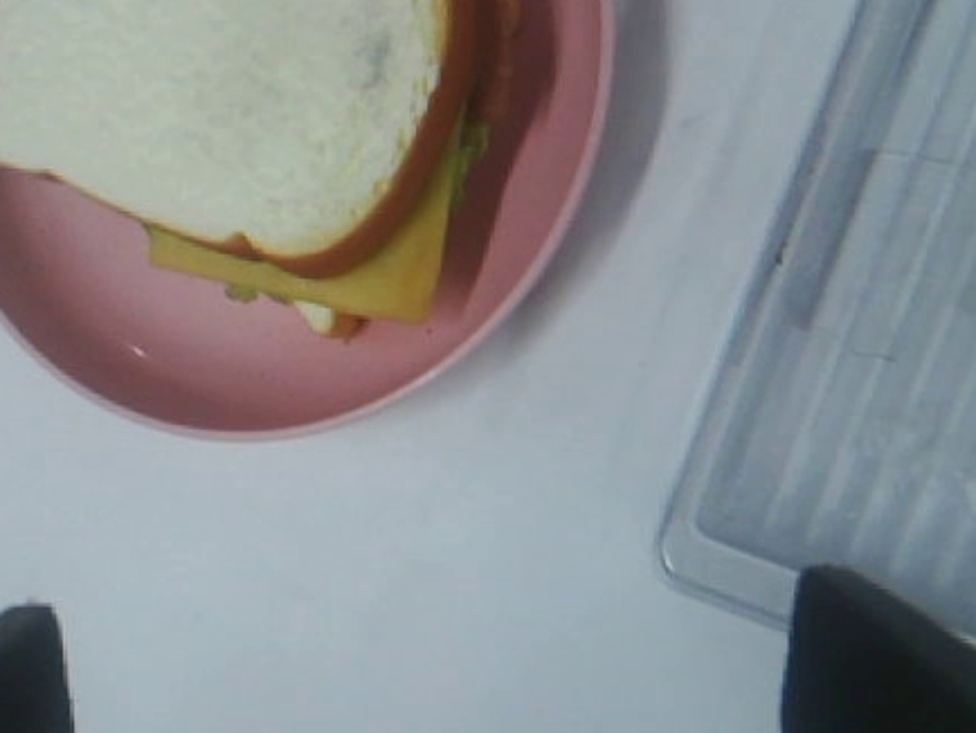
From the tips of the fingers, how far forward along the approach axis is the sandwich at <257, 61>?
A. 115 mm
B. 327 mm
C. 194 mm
C. 194 mm
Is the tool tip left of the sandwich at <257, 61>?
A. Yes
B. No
B. No
